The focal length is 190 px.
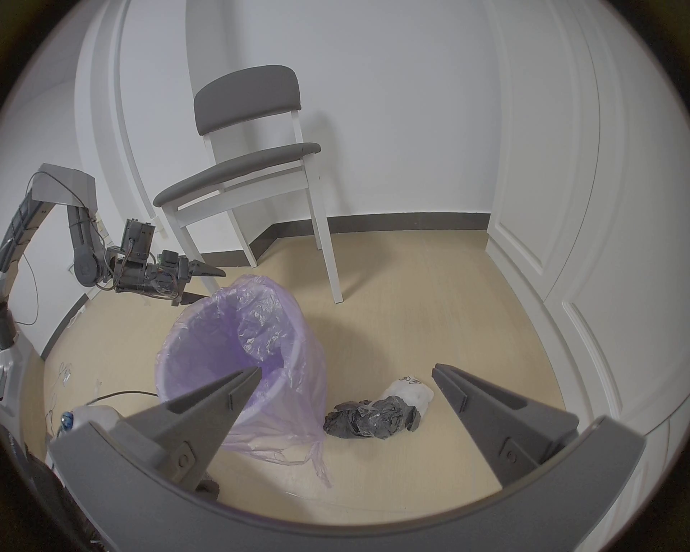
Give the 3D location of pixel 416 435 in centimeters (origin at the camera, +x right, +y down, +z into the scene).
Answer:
(13.5, 29.6, 26.9)

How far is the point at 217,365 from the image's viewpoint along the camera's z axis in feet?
0.810

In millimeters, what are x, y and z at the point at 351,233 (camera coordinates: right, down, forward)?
(35, -221, 954)

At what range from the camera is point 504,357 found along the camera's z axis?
34.1cm

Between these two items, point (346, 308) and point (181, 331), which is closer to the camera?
point (181, 331)

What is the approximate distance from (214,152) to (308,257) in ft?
1.892

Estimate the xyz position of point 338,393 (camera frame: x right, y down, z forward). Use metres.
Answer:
(-0.013, 0.251, 0.359)

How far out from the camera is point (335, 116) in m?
0.636

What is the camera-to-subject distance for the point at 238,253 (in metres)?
0.799

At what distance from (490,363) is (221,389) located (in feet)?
1.658

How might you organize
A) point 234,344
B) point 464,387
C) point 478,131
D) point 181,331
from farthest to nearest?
point 478,131, point 234,344, point 181,331, point 464,387

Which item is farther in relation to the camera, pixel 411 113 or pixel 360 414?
pixel 411 113

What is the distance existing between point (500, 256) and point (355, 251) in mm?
582

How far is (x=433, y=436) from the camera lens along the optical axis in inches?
10.16

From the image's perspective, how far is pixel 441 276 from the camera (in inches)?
23.67

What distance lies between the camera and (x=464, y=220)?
32.00 inches

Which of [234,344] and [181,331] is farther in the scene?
[234,344]

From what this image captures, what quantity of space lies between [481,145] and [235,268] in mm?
1283

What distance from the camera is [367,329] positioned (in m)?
0.483

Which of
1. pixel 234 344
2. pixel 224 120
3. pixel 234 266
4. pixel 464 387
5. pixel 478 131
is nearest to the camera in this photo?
pixel 464 387

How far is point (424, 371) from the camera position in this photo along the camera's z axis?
368mm

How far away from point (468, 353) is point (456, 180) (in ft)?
2.411

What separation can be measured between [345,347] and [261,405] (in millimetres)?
320
